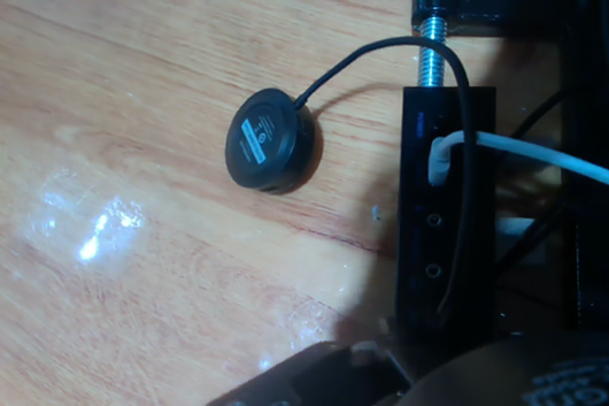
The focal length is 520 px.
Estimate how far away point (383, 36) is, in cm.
33.8
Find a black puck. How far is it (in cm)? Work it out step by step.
Pixel: (269, 144)
Edge pixels: (260, 190), (282, 91)
Span in pixels = √((282 - 260)² + (190 - 91)²) = 101 px
Actual span ≈ 5.8 cm
Depth = focal length × actual span / span in pixels = 520 × 5.8 / 101 = 29.9 cm
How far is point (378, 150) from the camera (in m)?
0.322
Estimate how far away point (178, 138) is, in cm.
34.0
